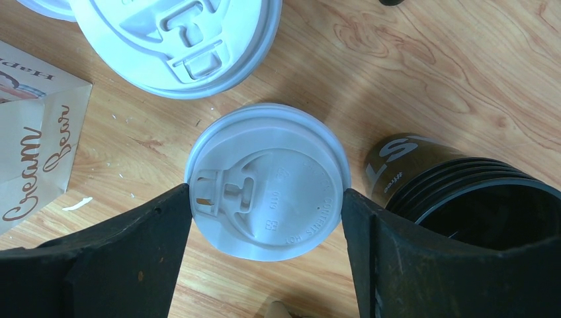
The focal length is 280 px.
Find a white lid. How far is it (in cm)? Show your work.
Position in the image: (267, 172)
Edge pixels: (190, 199), (348, 165)
Size in the image = √((348 - 190)² + (199 - 165)²) = 162 px
Actual size ≈ 8.0 cm
Depth = focal length · actual size / size in the image = 280 · 8.0 / 162 = 13.8 cm
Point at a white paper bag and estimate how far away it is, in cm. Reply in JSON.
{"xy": [43, 94], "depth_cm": 17.8}
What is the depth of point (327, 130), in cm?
14.1
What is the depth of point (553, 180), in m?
0.253
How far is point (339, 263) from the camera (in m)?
0.290
